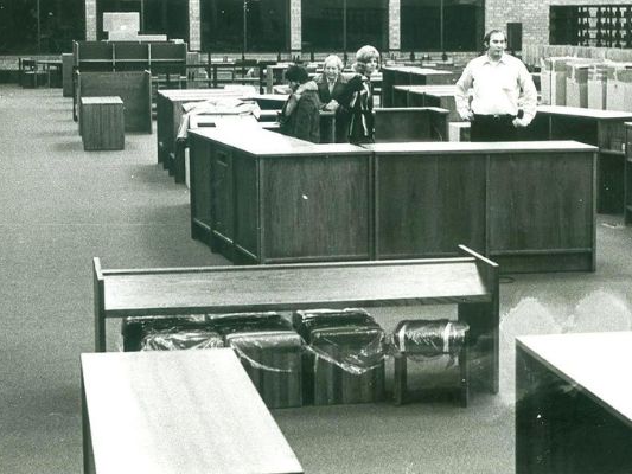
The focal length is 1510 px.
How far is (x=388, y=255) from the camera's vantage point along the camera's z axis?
9857mm

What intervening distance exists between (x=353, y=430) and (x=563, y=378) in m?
2.00

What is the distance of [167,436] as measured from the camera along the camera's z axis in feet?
13.1

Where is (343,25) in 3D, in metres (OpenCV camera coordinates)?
(0.64, -4.95, 35.43)

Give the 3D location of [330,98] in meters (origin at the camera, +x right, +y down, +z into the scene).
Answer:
(0.12, -1.17, 12.80)

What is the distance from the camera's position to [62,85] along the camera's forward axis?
33286mm

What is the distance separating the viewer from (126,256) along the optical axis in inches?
432

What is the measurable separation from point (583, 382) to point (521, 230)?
18.3ft

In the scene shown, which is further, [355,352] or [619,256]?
[619,256]

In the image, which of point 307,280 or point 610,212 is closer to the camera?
point 307,280

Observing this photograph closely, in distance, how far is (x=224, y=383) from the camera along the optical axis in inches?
179

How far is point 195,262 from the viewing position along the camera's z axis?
10764 mm

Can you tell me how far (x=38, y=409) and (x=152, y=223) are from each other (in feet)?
19.8

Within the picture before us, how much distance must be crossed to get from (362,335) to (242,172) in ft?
11.6

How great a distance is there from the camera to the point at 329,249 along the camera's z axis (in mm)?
9841

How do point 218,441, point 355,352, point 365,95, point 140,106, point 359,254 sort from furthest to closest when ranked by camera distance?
point 140,106 → point 365,95 → point 359,254 → point 355,352 → point 218,441

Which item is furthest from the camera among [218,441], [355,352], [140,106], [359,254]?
[140,106]

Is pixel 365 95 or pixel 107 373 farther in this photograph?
pixel 365 95

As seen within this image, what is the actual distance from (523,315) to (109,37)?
22603mm

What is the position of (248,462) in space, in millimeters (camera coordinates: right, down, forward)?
(-165, 551, 3691)

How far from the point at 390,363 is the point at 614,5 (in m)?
20.2

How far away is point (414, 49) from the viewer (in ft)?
117

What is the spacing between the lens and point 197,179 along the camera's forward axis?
11.9m
